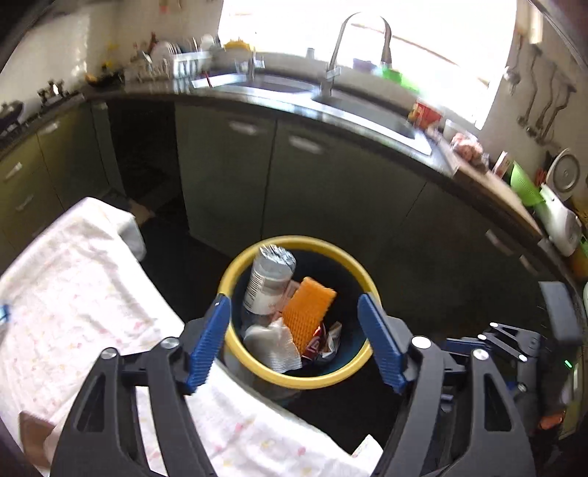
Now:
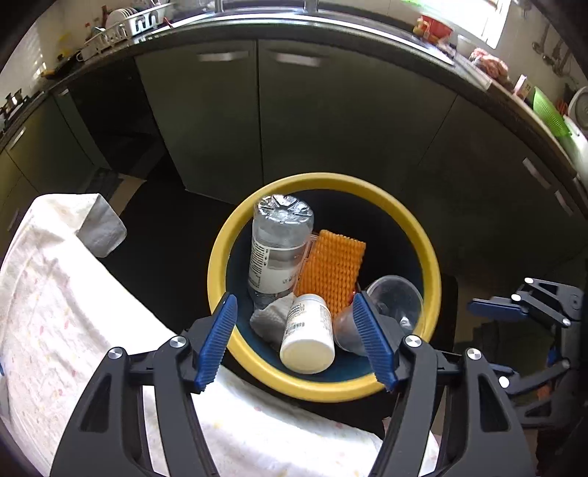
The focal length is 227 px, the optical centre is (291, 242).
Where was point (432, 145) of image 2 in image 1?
[404, 224]
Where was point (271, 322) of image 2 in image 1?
[258, 336]
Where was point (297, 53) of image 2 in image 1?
[306, 138]
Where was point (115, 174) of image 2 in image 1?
[125, 199]
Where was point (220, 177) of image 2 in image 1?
[223, 228]
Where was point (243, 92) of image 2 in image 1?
[258, 161]
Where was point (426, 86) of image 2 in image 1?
[402, 174]
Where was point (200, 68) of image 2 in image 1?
[228, 131]
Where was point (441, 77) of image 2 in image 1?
[415, 167]
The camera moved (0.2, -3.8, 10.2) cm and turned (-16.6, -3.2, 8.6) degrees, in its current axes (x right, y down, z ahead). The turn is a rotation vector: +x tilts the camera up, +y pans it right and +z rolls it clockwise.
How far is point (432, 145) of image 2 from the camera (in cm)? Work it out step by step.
Same point in image 1: (404, 224)
Lens distortion: too large to triangulate
Estimated depth ≈ 39.4 cm
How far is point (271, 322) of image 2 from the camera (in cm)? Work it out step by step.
Same point in image 1: (258, 336)
Lens distortion: too large to triangulate
Estimated depth ≈ 21.6 cm
